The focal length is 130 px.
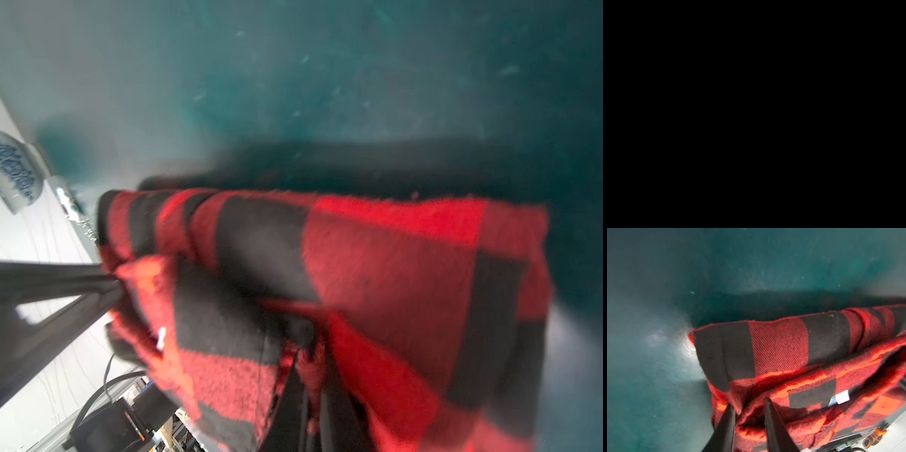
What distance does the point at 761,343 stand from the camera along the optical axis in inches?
2.93

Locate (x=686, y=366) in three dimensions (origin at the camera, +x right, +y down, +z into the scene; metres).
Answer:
(-0.058, 0.020, 0.102)

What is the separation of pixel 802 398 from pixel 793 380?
0.070ft

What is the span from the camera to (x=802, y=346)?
81 mm

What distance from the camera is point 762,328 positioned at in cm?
7.7

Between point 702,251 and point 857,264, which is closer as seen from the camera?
point 702,251

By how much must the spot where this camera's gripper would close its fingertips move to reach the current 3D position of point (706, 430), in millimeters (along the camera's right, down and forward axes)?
(-60, 60, 67)

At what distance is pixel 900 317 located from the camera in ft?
0.355

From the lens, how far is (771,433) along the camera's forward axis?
72 mm

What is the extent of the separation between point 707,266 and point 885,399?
0.206 meters

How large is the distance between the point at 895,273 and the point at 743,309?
5.63 inches

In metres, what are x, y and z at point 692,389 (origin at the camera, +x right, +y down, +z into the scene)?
(-0.061, 0.044, 0.118)

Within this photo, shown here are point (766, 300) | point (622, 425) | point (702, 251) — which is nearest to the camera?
point (702, 251)

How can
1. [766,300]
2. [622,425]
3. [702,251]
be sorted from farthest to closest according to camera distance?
[622,425] → [766,300] → [702,251]

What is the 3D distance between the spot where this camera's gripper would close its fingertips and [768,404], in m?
0.018

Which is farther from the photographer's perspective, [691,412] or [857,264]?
[691,412]

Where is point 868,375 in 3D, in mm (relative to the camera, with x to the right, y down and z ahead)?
(96, 28, 113)

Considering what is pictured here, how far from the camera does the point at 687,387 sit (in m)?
0.115

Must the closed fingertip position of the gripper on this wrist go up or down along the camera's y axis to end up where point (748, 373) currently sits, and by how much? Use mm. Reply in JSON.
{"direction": "up", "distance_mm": 31}

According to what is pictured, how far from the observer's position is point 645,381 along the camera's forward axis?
9.8 cm

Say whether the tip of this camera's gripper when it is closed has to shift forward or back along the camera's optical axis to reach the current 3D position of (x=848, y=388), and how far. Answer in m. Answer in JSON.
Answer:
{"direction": "forward", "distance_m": 0.019}

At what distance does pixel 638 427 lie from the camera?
12.3 centimetres

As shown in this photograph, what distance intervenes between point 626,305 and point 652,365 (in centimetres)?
4.4

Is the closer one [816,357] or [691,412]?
[816,357]

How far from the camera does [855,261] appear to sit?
99mm

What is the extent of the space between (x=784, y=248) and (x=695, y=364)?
0.341ft

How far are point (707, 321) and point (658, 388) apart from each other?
0.074 metres
